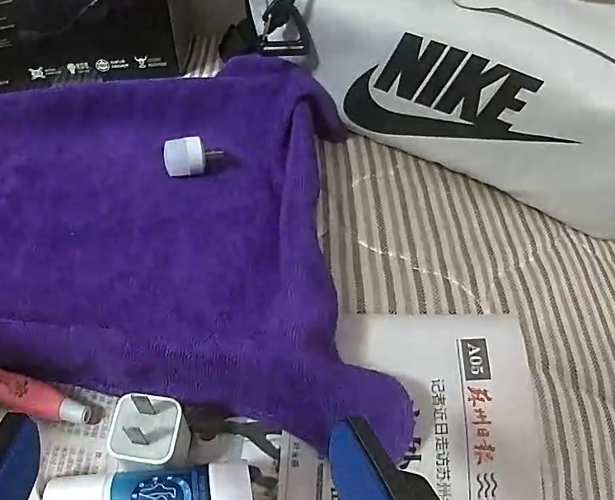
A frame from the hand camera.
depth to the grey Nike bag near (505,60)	9.7 inches
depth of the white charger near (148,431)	6.7 inches
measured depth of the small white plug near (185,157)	11.4 inches
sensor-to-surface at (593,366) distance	9.1 inches
